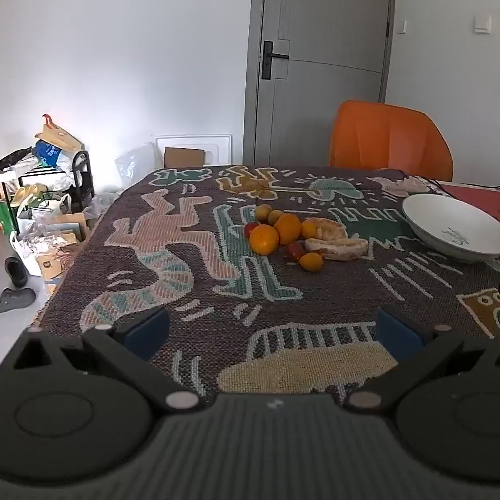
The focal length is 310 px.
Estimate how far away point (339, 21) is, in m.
1.56
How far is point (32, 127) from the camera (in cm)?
154.7
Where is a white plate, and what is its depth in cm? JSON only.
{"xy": [461, 231], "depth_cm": 49.8}
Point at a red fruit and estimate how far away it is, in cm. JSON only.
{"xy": [295, 248], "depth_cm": 39.2}
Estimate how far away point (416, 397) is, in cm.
5.7
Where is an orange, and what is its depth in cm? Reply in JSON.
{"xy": [262, 239], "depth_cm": 39.9}
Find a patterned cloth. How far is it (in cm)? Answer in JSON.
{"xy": [256, 322], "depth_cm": 30.2}
